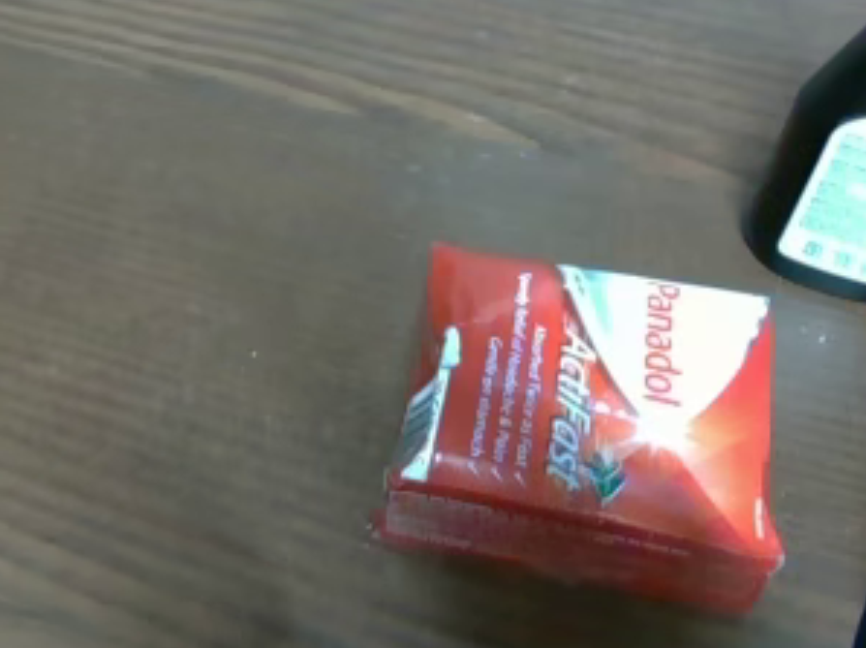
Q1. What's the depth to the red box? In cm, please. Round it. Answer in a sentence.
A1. The camera sees the red box at a depth of 20 centimeters.

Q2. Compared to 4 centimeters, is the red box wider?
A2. Yes.

